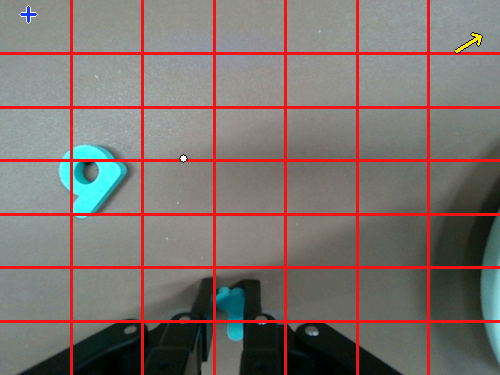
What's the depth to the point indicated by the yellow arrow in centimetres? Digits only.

14.7

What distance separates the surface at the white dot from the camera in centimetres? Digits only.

14.7

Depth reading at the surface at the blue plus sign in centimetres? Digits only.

13.4

